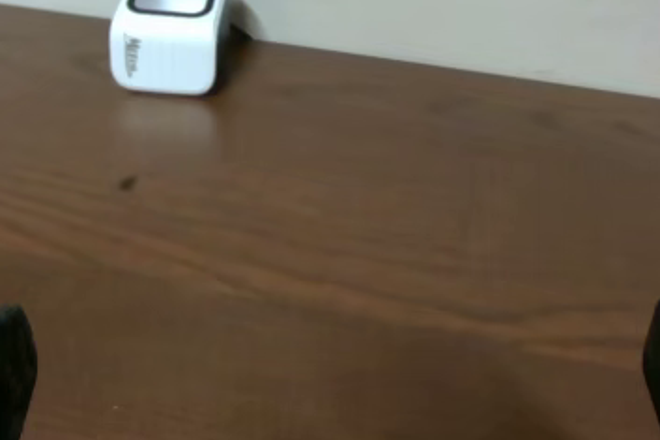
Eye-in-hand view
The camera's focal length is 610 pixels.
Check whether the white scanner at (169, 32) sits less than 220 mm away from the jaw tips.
no

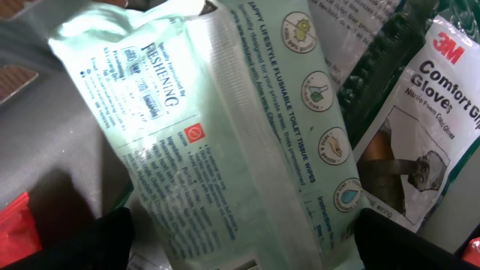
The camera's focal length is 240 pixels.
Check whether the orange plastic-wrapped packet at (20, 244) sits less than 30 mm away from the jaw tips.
no

